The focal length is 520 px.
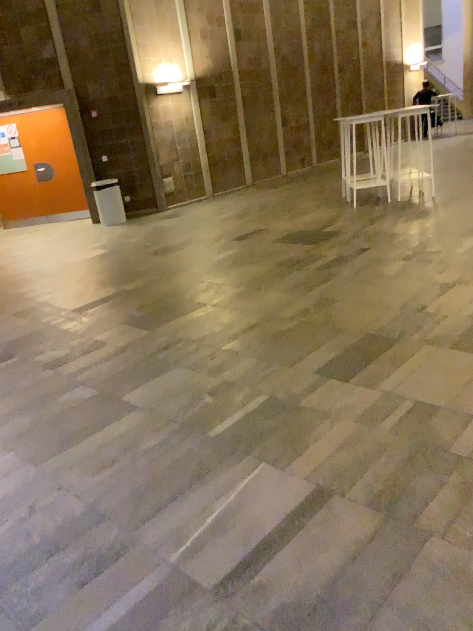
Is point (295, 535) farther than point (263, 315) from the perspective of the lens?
No

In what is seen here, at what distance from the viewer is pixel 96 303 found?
4805 millimetres

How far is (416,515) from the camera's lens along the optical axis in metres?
1.84

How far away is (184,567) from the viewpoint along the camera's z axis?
5.80 ft

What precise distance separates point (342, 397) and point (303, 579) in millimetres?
1137

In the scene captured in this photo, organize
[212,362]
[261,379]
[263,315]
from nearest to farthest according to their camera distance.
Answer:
[261,379], [212,362], [263,315]

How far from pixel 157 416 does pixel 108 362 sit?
3.00 ft

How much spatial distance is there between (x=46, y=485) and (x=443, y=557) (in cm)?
164

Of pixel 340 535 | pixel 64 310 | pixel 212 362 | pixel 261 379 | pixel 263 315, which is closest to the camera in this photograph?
pixel 340 535

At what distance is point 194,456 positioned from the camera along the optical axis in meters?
2.37

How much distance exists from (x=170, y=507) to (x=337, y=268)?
3.10 metres

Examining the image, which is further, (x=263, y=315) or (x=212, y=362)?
(x=263, y=315)

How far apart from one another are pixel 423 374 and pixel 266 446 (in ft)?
3.20

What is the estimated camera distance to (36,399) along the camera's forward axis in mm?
3156

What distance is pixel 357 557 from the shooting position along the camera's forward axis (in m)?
1.70

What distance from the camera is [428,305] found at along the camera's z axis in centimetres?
360

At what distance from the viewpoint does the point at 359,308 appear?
3.75 meters

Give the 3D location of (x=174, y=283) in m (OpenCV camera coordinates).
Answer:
(-0.58, -0.24, 4.99)

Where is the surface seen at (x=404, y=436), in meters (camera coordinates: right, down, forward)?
(0.73, 0.55, 2.27)

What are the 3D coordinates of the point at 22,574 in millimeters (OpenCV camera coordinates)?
(-748, 932, 1835)

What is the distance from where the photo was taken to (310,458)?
2223mm

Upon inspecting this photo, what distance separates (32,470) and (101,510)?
0.54m
